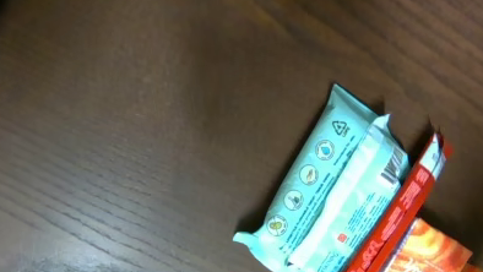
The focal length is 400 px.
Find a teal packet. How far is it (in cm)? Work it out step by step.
Pixel: (340, 188)
Edges: (290, 169), (374, 225)
Size in the image = sqrt((374 - 290)**2 + (225 - 169)**2) = 101 px
Physical size ~ 6.6 cm
Distance from the camera = focal length * physical size / size in the image = 400 * 6.6 / 101 = 26.1 cm
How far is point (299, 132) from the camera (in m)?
0.271
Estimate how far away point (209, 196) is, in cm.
26.8
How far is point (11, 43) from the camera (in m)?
0.244
